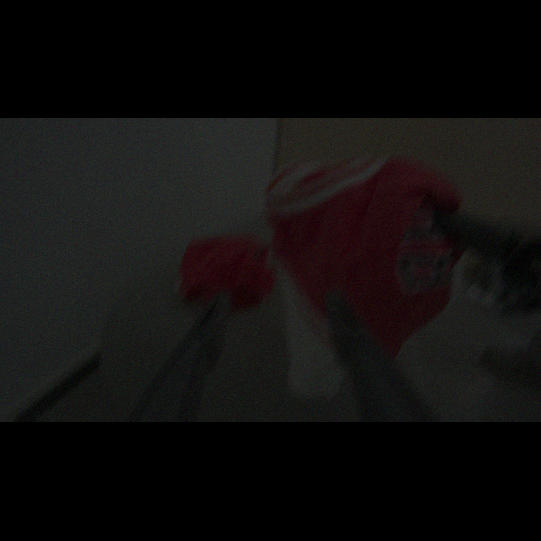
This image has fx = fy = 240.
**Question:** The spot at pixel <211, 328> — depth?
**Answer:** 8.4 cm

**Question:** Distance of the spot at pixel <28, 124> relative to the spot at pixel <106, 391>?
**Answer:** 60.3 cm

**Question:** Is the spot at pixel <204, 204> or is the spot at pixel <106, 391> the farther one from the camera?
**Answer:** The spot at pixel <204, 204>

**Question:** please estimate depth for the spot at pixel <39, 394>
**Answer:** 48.9 cm

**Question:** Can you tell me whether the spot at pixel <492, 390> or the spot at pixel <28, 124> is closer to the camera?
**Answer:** The spot at pixel <28, 124>

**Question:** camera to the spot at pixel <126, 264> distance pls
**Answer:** 66.5 cm

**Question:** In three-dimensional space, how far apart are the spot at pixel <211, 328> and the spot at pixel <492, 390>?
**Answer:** 99.0 cm

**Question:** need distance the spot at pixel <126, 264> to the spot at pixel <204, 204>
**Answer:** 38.6 cm

